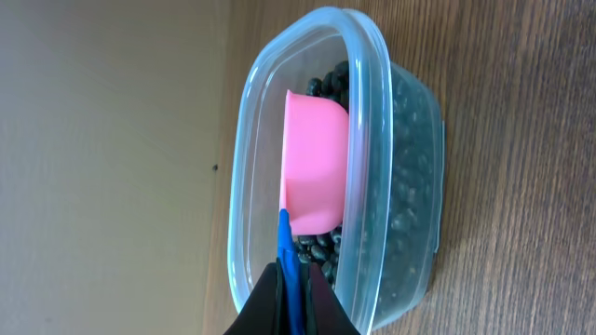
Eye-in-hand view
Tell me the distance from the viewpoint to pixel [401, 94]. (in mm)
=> 134 mm
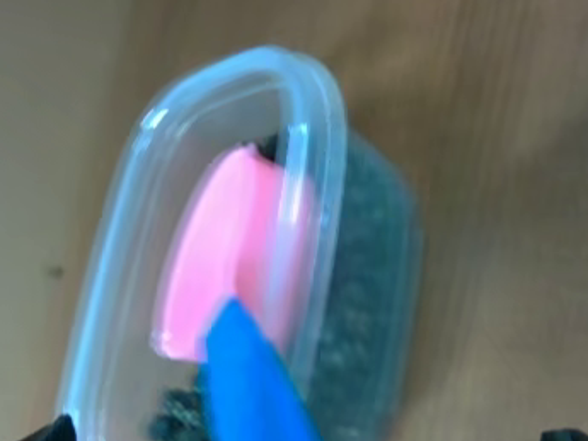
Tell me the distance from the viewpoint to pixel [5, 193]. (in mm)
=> 472 mm
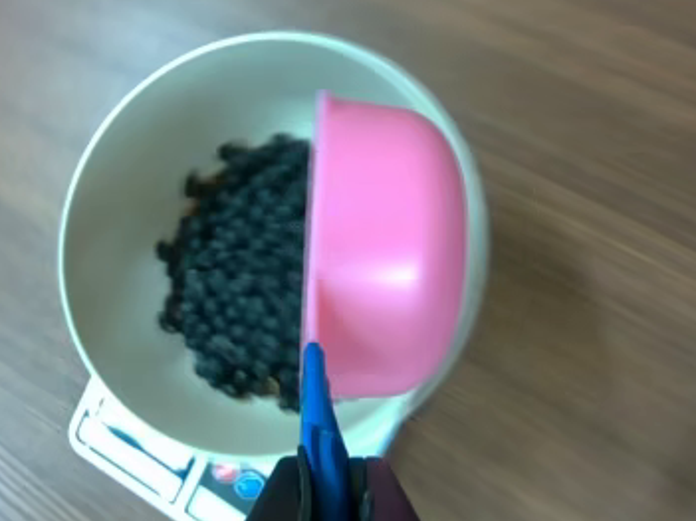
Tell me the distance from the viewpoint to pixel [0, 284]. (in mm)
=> 380 mm
